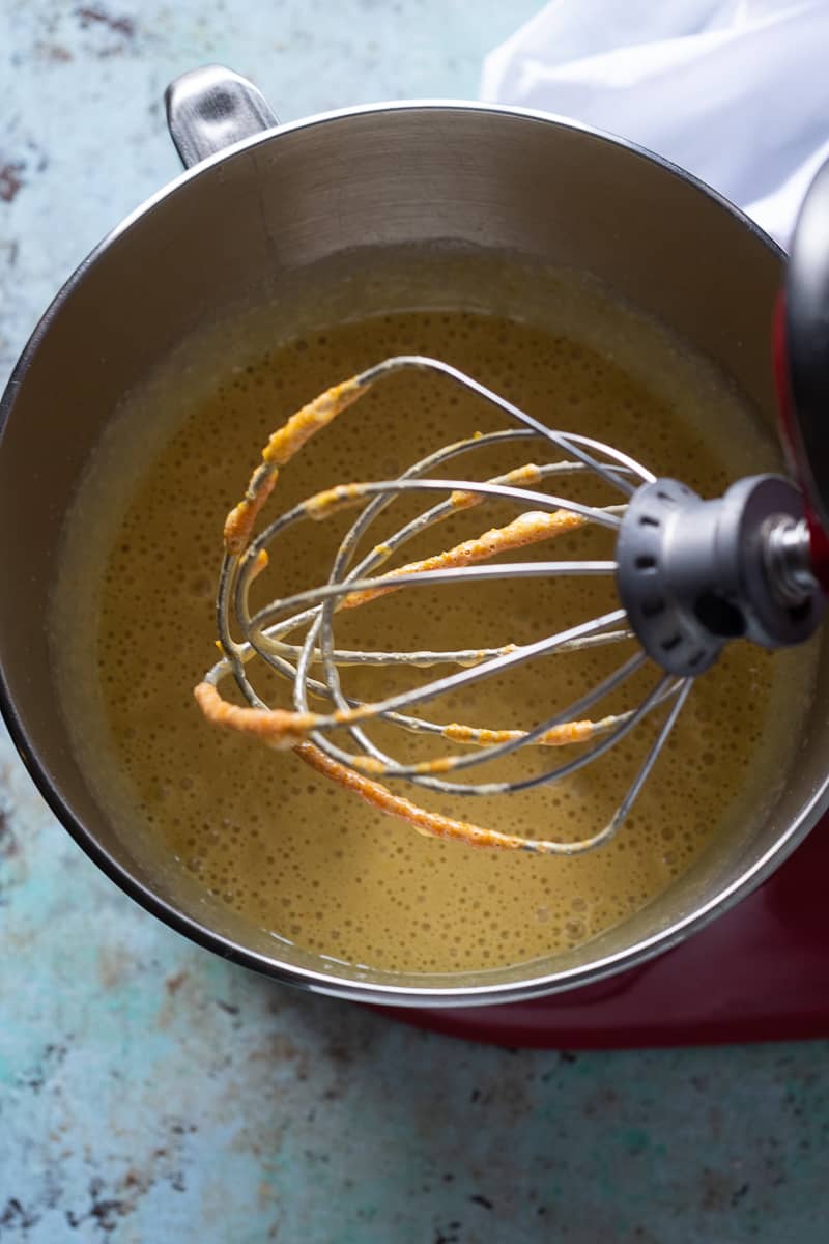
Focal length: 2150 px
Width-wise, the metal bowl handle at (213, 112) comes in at 3 cm.
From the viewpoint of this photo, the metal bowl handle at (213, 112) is 57 cm away.
